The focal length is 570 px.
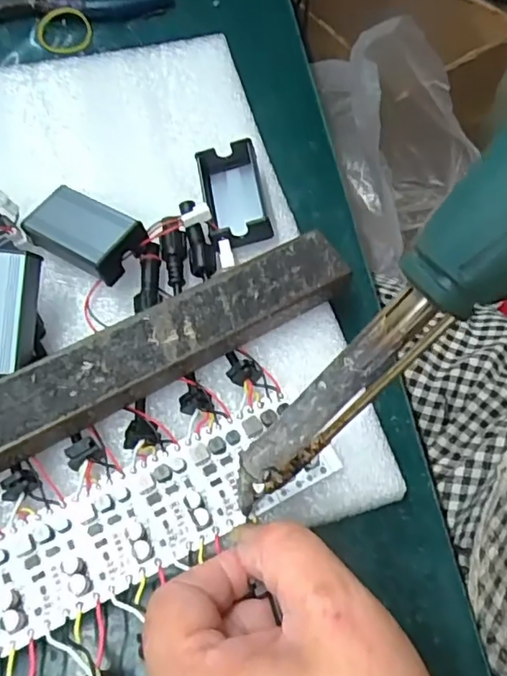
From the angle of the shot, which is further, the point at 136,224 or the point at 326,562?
the point at 136,224

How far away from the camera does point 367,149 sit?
26.55 inches

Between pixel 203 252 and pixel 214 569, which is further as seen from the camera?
pixel 203 252

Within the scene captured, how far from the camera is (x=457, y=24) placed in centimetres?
95.0

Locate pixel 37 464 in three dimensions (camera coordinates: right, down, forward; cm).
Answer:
(-8.3, 4.9, 22.2)

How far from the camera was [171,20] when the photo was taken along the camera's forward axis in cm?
36.9

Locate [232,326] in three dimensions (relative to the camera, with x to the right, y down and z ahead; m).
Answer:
(-0.009, -0.005, 0.236)

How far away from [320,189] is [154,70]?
11.2cm

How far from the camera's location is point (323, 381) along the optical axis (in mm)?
178

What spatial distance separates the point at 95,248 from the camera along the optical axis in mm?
245

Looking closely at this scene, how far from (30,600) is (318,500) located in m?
0.109

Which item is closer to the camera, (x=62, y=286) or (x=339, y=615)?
(x=339, y=615)

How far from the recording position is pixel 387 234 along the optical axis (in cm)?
77.3

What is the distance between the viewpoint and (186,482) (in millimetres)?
223

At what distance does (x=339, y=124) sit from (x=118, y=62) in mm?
496

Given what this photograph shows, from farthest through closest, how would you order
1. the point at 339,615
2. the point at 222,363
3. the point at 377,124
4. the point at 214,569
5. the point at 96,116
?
the point at 377,124 → the point at 96,116 → the point at 222,363 → the point at 214,569 → the point at 339,615

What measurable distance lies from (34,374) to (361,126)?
541 millimetres

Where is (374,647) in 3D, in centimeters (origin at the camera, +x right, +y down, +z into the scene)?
(3.2, 8.3, 15.1)

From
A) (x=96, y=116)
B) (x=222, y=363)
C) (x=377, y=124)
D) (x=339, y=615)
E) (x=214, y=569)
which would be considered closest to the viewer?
(x=339, y=615)

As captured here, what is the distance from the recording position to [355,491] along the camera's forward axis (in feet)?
0.735

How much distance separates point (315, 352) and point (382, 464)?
0.183ft

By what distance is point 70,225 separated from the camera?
254 mm

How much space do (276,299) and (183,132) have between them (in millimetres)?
127
